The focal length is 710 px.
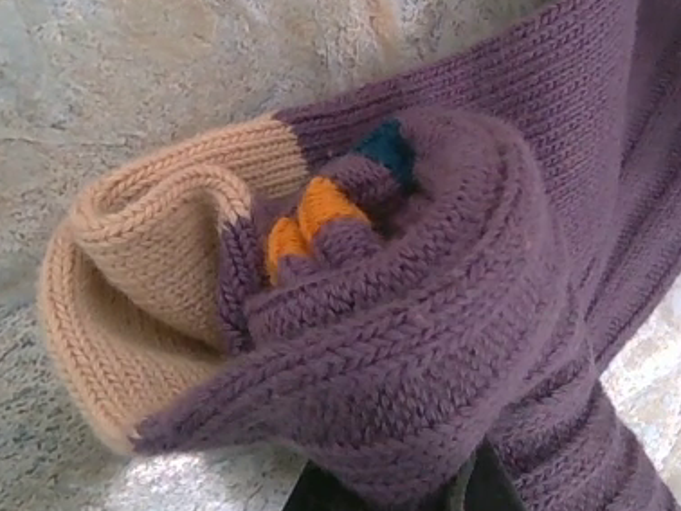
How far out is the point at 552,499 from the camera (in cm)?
9.5

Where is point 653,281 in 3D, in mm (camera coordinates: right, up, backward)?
(67, -6, -148)

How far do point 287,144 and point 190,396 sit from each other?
0.038 m

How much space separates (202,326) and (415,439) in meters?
0.034

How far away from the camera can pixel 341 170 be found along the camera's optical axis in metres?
0.094

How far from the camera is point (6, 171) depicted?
0.089 metres

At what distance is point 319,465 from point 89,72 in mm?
57

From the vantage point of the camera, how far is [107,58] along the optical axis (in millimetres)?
92

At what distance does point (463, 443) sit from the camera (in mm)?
76

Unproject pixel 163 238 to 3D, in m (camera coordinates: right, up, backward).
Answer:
(-0.022, 0.002, -0.091)

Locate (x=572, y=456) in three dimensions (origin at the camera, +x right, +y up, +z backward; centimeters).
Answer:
(3.2, -2.7, -9.6)

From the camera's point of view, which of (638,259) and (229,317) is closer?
(229,317)

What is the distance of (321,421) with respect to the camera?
0.238 ft

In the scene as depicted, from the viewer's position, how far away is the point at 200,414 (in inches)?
3.15

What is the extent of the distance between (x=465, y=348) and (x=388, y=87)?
0.161 ft

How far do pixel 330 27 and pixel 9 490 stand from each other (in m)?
0.079

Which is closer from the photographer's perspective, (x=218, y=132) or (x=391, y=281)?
(x=391, y=281)

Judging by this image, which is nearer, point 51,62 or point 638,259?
point 51,62

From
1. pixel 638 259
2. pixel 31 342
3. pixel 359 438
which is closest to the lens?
pixel 359 438

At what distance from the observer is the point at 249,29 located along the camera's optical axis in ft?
0.333

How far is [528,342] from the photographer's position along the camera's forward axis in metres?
0.079

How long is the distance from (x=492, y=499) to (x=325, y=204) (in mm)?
40

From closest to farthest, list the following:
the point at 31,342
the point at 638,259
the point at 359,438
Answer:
the point at 359,438 < the point at 31,342 < the point at 638,259
